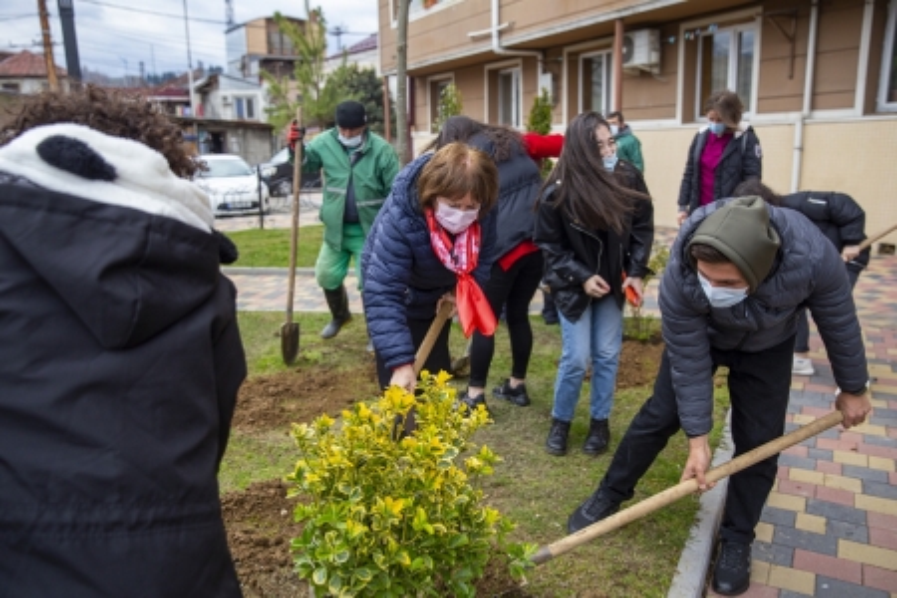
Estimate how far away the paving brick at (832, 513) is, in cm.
313.3
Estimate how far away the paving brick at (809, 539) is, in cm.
293.4
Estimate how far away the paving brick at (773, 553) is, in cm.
286.9
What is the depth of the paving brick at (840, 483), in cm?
336.5
